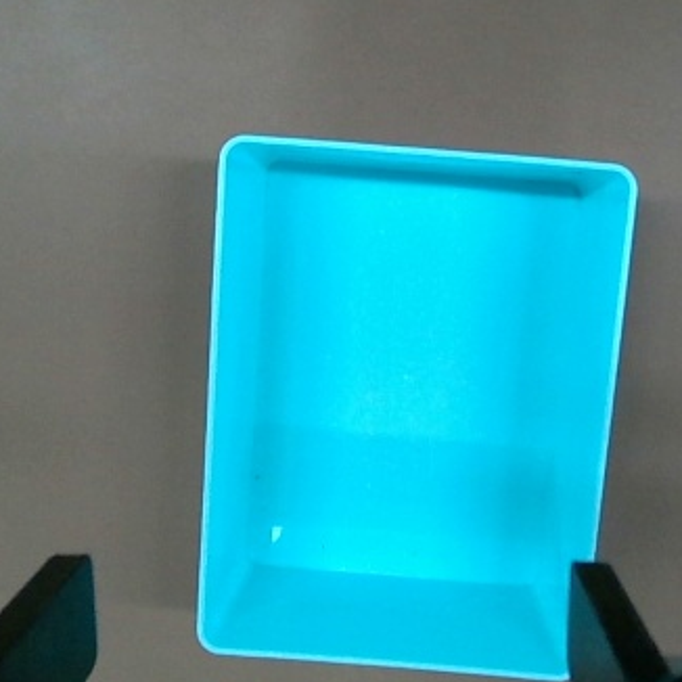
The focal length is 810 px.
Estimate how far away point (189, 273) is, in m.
0.58
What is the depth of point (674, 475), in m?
0.59
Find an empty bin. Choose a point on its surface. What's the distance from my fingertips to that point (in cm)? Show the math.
Where the fingertips would meet: at (338, 578), depth ≈ 16.4 cm
Empty bin: at (216, 408), depth ≈ 50.0 cm
Forward = object depth − fingertip depth = 50.0 − 16.4 = 33.6 cm
Right of the fingertips ≈ -9.8 cm
Down from the fingertips ≈ 1.8 cm
Total distance = √(forward² + right² + down²) = √(33.6² + (-9.8)² + 1.8²) = 35.0 cm
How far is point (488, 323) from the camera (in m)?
0.58
